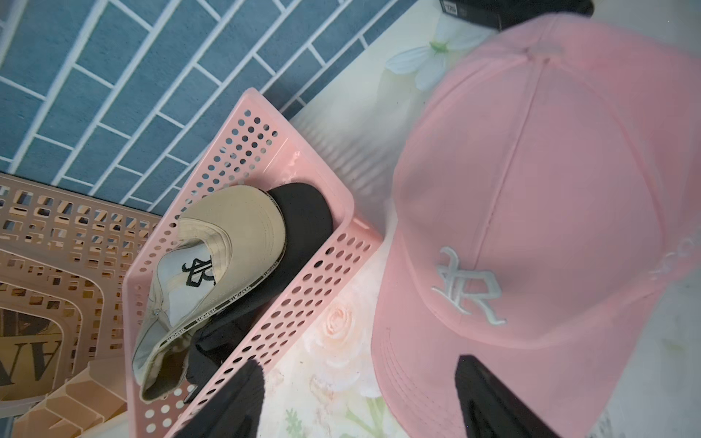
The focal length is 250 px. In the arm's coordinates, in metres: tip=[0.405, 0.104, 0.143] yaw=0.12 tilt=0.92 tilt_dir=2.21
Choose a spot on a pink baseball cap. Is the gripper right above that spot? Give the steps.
Pink baseball cap: pixel (531, 189)
Spot straight below the gripper: (444, 337)
Gap right in the picture ≈ 0.068 m
Gap up in the picture ≈ 0.067 m
Picture right, in the arm's axes = (cos(yaw), sin(yaw)) = (cos(0.12), sin(0.12)) = (0.993, 0.120)
Picture up, in the arm's axes = (-sin(yaw), cos(yaw)) = (-0.120, 0.993)
Move = gap right * picture right + gap up * picture up = 0.068 * (0.993, 0.120) + 0.067 * (-0.120, 0.993) = (0.059, 0.075) m
Goal = tip + move = (0.405, 0.104) + (0.059, 0.075) = (0.464, 0.179) m
Distance to move = sqrt(0.059^2 + 0.075^2) = 0.095 m
Lined up (within 0.02 m)? 0.095 >= 0.02, so no
